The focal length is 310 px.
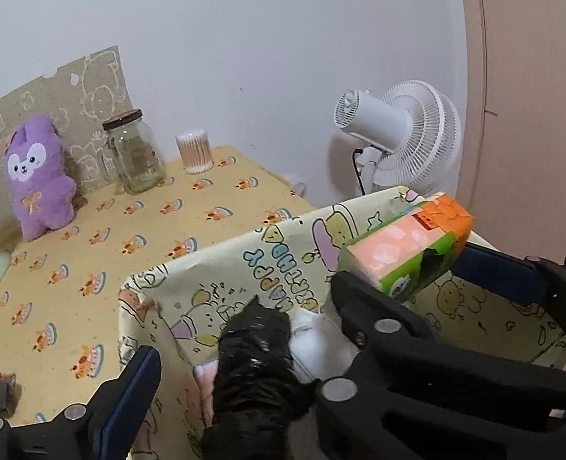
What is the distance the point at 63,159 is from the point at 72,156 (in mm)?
67

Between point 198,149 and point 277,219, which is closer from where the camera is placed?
point 277,219

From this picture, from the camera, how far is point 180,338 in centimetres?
17.3

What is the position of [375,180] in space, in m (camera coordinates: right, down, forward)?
(0.214, -0.118, 0.687)

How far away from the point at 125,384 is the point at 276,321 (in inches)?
3.95

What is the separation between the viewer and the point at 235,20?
529 millimetres

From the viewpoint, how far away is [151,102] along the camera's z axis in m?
0.54

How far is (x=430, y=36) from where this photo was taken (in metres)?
0.75

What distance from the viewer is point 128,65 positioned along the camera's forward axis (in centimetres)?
47.8

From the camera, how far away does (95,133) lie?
505 mm

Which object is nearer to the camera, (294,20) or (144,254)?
(144,254)

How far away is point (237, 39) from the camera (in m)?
0.55

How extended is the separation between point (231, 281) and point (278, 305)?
39mm

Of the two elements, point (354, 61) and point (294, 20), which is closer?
point (294, 20)

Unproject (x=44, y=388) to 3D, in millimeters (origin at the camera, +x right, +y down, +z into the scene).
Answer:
(-215, 137, 187)

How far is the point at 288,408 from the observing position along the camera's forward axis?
0.12 metres

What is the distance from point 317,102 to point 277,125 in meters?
0.12

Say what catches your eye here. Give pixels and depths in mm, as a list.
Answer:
- printed yellow fabric bin (265, 250): 173 mm
- purple plush toy (38, 177): 398 mm
